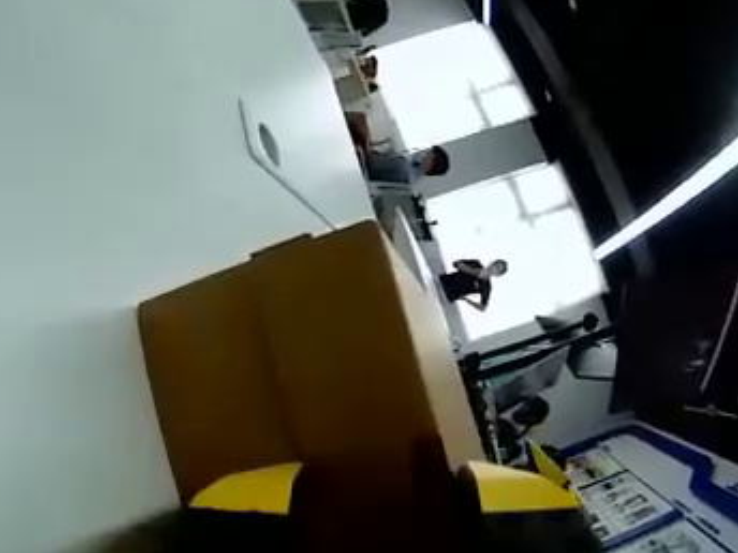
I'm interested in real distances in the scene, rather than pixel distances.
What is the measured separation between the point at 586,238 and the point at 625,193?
1075 millimetres

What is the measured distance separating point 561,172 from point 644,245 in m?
1.546

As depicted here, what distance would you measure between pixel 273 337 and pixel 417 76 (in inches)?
238.47

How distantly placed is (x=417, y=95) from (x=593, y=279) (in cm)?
322.8

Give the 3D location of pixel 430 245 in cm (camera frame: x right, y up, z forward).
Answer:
(73.3, 37.2, 536.8)

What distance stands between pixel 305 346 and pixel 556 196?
224.39 inches

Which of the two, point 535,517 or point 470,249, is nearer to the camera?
point 535,517

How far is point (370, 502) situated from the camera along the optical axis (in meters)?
0.105

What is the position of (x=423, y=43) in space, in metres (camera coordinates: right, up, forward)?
(0.734, 3.149, 5.505)

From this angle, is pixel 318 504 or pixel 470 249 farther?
pixel 470 249

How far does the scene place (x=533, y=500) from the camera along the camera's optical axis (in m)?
0.090

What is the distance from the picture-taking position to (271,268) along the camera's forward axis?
12.9 cm

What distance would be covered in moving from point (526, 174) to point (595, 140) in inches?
47.37

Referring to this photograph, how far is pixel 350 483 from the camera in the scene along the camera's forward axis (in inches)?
4.22

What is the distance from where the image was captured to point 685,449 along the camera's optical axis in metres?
3.594

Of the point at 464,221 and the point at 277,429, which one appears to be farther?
the point at 464,221

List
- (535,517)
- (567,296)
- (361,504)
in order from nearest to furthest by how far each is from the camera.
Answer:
(535,517)
(361,504)
(567,296)

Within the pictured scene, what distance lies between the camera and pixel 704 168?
2.467 metres

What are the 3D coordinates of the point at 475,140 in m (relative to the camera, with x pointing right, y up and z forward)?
(1.341, 1.722, 5.421)

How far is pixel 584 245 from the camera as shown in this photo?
5.079 meters

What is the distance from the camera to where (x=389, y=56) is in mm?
5557

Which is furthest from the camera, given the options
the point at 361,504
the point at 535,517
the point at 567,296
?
the point at 567,296

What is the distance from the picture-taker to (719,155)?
221.6 centimetres
